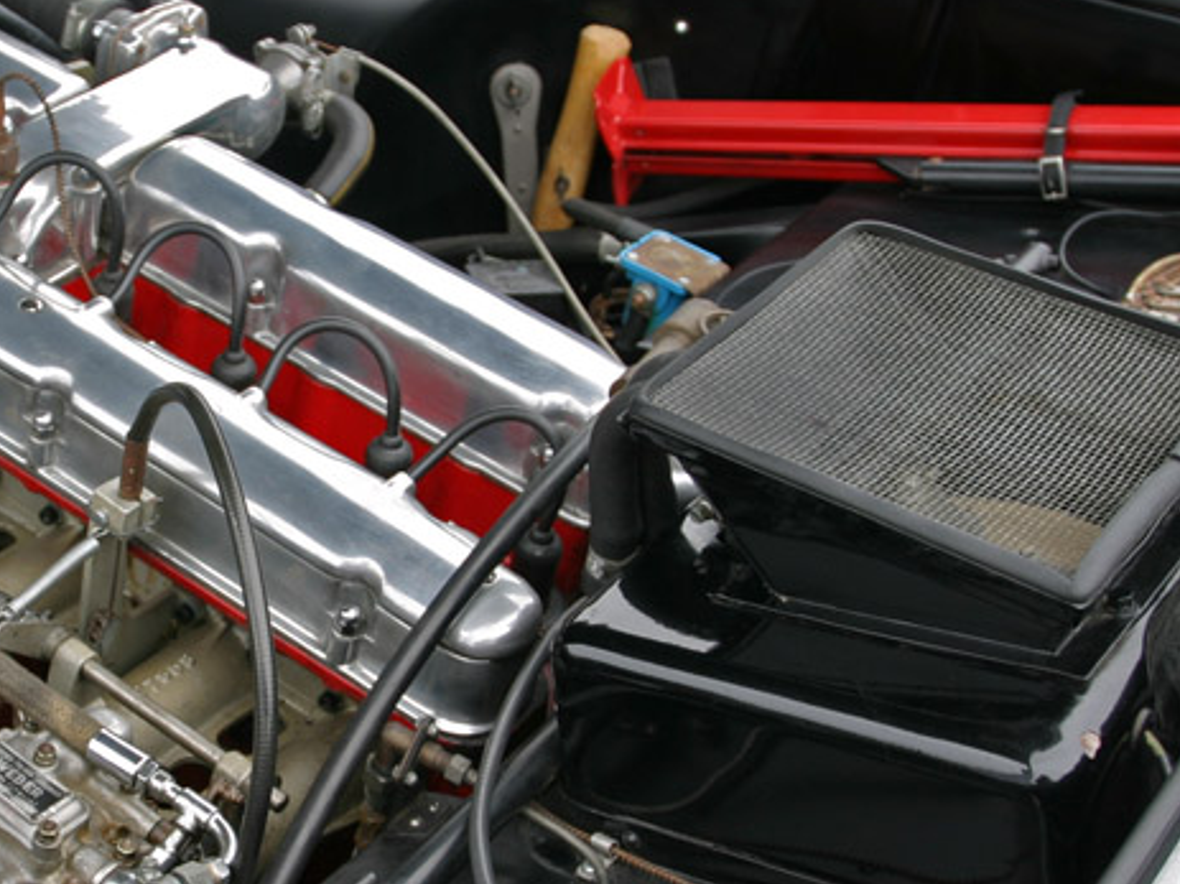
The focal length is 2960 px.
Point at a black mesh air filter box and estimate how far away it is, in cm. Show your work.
Location: (921, 584)
Edges: (658, 849), (1176, 329)
Size in pixels = sqrt((1176 - 658)**2 + (849 - 329)**2) = 734 px
Actual size ~ 37.8 cm
Depth = focal length * actual size / size in pixels = 2960 * 37.8 / 734 = 152.4 cm
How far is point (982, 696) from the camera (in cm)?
149.1
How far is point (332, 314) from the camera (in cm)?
188.5
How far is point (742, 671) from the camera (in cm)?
153.7
